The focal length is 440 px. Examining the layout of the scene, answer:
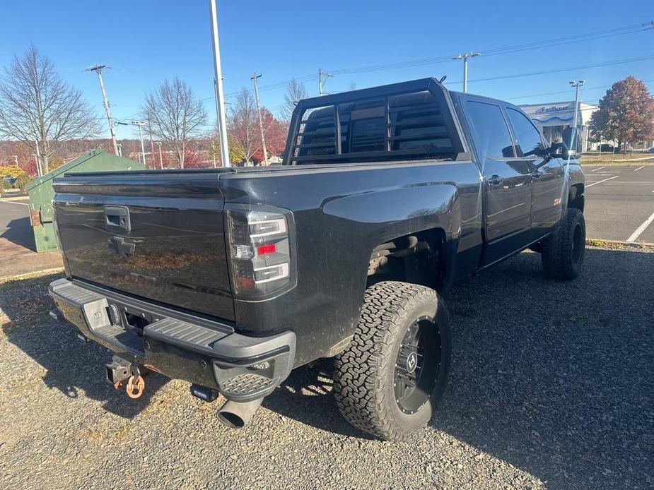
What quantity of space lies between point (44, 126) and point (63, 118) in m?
0.95

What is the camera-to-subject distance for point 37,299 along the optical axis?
516 cm

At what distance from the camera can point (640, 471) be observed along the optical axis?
222cm

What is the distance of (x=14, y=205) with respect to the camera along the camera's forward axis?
826 inches

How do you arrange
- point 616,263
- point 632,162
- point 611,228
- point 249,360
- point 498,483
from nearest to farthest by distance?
point 249,360, point 498,483, point 616,263, point 611,228, point 632,162

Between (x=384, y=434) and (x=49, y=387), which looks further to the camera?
(x=49, y=387)

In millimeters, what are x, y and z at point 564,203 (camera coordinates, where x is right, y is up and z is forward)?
(2781, 484, 5199)

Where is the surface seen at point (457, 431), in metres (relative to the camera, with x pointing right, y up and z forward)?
(0.77, -1.10, 2.62)

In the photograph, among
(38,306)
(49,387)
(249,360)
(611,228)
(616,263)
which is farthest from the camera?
(611,228)

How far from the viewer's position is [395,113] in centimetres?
377

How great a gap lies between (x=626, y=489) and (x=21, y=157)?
48096 mm

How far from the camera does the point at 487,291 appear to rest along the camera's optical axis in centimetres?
513

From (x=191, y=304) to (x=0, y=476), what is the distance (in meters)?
1.53

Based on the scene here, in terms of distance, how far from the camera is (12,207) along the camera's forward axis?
1977cm

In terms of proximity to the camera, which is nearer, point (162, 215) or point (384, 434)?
point (162, 215)

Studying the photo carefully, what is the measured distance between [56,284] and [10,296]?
11.0 feet

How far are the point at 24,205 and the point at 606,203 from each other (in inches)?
916

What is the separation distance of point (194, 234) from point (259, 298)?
0.42 meters

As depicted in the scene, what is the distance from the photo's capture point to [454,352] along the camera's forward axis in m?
3.58

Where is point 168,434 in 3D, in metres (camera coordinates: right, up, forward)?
(-0.95, -1.14, 2.67)

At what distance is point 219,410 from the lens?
6.63 feet

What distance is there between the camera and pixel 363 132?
13.2 ft

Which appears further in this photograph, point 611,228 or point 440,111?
point 611,228
